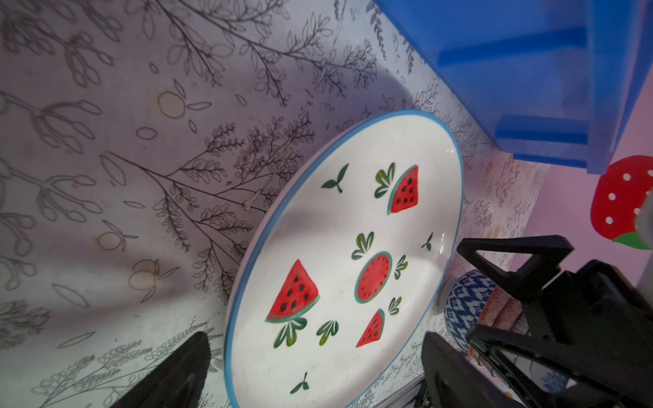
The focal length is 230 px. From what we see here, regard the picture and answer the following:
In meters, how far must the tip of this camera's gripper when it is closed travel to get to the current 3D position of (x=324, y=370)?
0.093

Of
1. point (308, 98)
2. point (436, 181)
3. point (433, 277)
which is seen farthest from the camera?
point (433, 277)

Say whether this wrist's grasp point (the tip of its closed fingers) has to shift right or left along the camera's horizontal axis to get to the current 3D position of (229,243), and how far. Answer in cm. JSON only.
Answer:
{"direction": "left", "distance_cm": 4.4}

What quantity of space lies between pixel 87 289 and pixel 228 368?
0.062 m

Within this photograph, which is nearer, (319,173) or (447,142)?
(319,173)

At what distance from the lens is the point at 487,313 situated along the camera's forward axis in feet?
0.861

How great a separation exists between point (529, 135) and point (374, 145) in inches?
8.49

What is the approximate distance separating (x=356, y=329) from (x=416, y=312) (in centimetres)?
8.1

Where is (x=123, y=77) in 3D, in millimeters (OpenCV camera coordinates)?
(-67, -44, 79)

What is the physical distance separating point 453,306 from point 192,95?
34.1 centimetres

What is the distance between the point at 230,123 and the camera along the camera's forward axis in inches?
4.05

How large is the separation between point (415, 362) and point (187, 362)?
368mm

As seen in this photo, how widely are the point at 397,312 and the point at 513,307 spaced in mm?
144

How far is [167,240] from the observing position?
0.331 feet

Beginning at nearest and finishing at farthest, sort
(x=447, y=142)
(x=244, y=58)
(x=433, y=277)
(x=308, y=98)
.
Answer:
1. (x=244, y=58)
2. (x=308, y=98)
3. (x=447, y=142)
4. (x=433, y=277)

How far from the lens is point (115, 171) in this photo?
8.4 centimetres

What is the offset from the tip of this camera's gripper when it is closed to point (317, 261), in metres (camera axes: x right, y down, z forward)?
(0.001, -0.026, 0.033)

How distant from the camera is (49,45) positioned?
2.67 inches

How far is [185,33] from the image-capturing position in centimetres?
8.5

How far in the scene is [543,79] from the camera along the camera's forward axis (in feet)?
0.476

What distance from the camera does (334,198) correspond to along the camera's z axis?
118mm

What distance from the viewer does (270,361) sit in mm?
126

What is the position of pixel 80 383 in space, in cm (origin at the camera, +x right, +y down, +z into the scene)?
(-10.0, 6.6, 9.6)

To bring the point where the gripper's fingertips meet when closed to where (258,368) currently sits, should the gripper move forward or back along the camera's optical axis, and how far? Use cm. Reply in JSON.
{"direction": "forward", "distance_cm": 2.6}

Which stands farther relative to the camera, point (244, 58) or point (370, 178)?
point (370, 178)

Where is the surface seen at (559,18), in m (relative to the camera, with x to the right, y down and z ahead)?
(0.107, -0.081, 0.101)

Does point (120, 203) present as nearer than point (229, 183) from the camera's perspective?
Yes
